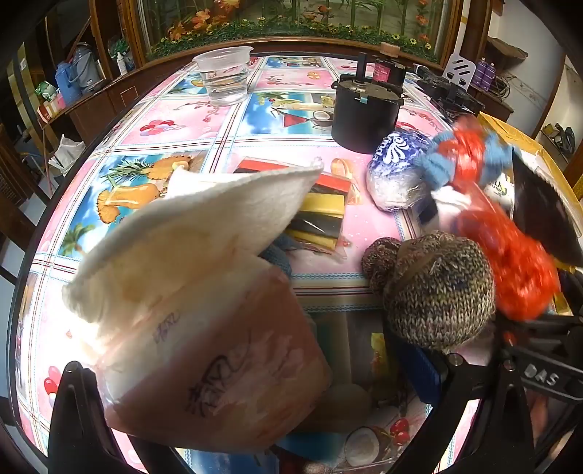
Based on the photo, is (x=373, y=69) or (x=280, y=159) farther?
(x=373, y=69)

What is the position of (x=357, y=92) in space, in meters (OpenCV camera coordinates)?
(0.055, -0.125, 0.146)

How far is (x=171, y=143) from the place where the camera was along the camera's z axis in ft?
0.650

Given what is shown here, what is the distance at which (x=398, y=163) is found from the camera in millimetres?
136

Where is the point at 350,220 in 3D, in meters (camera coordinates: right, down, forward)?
(0.041, -0.017, 0.148)

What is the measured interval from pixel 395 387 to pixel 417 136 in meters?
0.181

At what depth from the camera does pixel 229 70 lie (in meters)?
0.202

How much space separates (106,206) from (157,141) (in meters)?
0.099

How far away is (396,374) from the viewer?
0.096 m

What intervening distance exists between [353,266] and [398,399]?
83mm

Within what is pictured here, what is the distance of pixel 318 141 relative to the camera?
19.7 cm

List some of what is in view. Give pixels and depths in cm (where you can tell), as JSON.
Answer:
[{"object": "hat", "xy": [437, 292]}, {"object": "cup", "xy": [224, 74], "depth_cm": 20.4}, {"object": "tablecloth", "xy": [190, 120], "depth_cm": 22.6}, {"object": "pot", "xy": [364, 112], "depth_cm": 15.2}]

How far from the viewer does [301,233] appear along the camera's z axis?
128 mm

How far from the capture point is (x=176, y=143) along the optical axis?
198 millimetres

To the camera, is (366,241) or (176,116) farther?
(176,116)

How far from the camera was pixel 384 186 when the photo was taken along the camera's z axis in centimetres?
14.0

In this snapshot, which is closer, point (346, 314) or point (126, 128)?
point (346, 314)

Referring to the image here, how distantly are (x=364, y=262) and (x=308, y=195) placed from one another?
0.052 meters
